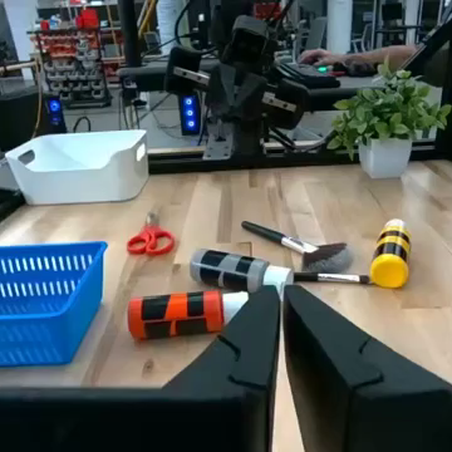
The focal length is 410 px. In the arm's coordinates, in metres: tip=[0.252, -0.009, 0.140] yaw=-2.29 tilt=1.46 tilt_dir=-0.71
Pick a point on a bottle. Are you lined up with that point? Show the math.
Bottle: at (389, 259)
Going straight down, the gripper lands: below the picture
Error right in the picture ≈ 0.116 m
Error up in the picture ≈ 0.237 m
Picture right, in the arm's axes = (cos(yaw), sin(yaw)) = (cos(-2.29), sin(-2.29)) = (-0.659, -0.752)
Picture up, in the arm's axes = (-sin(yaw), cos(yaw)) = (0.752, -0.659)
Move = error right × picture right + error up × picture up = 0.116 × (-0.659, -0.752) + 0.237 × (0.752, -0.659) = (0.102, -0.243) m
Goal = tip + move = (0.252, -0.009) + (0.102, -0.243) = (0.354, -0.252) m
Length of the move = √(0.102² + (-0.243)²) = 0.264 m
Lined up (within 0.02 m)? 0.264 ≥ 0.02, so no
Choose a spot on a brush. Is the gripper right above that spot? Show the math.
Brush: at (325, 258)
Going straight down, the gripper lands: below the picture
Error right in the picture ≈ 0.063 m
Error up in the picture ≈ 0.273 m
Picture right, in the arm's axes = (cos(yaw), sin(yaw)) = (cos(-2.29), sin(-2.29)) = (-0.659, -0.752)
Picture up, in the arm's axes = (-sin(yaw), cos(yaw)) = (0.752, -0.659)
Move = error right × picture right + error up × picture up = 0.063 × (-0.659, -0.752) + 0.273 × (0.752, -0.659) = (0.164, -0.227) m
Goal = tip + move = (0.252, -0.009) + (0.164, -0.227) = (0.416, -0.236) m
Length of the move = √(0.164² + (-0.227)²) = 0.280 m
Lined up (within 0.02 m)? 0.280 ≥ 0.02, so no
